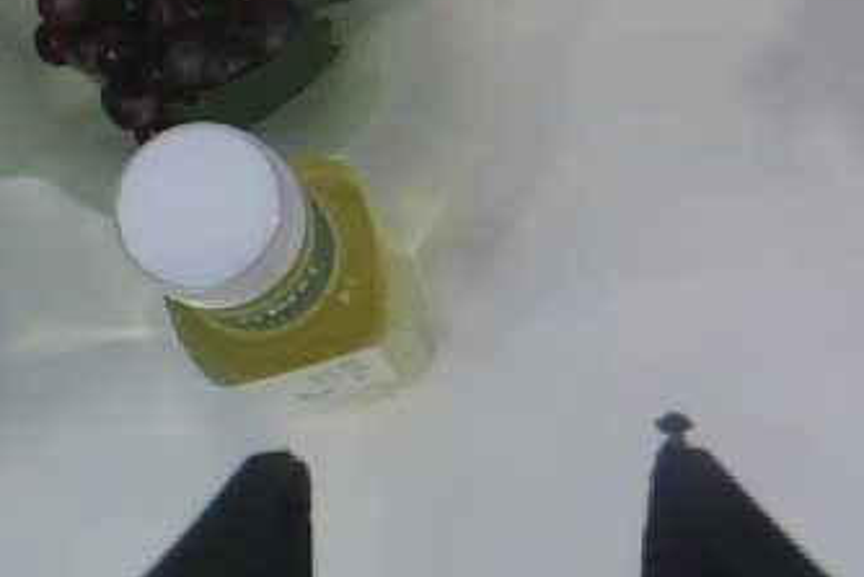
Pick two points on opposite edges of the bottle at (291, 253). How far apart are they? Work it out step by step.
True size ≈ 6.1 cm
Opposite edges: (175, 322), (369, 208)
Size in the image = sqrt((369 - 175)^2 + (322 - 208)^2) = 225 px
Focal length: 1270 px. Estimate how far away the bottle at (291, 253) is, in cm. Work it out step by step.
Depth = focal length * true size / size in the image = 1270 * 6.1 / 225 = 34.4 cm
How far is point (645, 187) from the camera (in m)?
0.48
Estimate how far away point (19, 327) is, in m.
0.49
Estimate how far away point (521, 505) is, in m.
0.46
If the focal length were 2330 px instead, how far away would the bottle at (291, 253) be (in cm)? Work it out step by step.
Depth = focal length * true size / size in the image = 2330 * 6.1 / 225 = 63.2 cm
